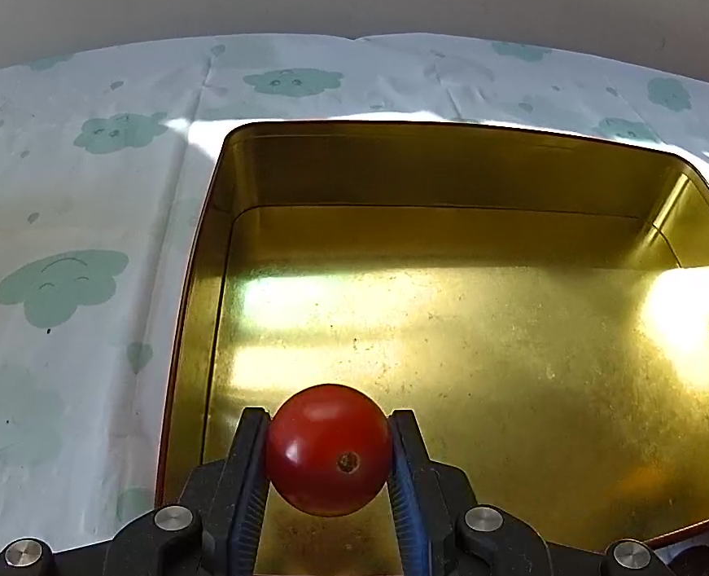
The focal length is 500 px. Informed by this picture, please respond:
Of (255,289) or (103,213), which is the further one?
(103,213)

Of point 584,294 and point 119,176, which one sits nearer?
point 584,294

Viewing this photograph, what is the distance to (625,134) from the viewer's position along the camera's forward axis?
0.320 metres

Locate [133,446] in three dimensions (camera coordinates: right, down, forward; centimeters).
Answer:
(-7.7, 5.6, 15.8)

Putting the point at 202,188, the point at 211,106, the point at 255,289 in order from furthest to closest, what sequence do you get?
the point at 211,106
the point at 202,188
the point at 255,289

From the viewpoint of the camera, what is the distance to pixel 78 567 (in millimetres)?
63

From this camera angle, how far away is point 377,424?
10.5 cm

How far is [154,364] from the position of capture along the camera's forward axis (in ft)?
0.591

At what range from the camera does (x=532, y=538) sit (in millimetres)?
71

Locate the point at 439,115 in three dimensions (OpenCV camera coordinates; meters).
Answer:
(0.055, -0.110, 0.303)

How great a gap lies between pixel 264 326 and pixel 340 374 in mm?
37

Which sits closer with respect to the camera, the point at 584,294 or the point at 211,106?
the point at 584,294

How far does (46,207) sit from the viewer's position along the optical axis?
0.770 ft

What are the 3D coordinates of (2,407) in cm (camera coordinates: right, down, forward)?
(-14.0, 4.8, 16.0)

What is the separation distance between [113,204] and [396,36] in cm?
27.2

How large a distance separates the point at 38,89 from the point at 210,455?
33.9 cm

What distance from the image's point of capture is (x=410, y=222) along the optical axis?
0.778 feet

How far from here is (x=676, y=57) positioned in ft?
1.687

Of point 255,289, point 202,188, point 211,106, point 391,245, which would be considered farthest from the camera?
point 211,106

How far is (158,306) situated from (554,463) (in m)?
0.168

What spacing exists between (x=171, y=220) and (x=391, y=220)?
10.7cm

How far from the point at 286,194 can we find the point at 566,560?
0.196 m

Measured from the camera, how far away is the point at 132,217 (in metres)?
0.231
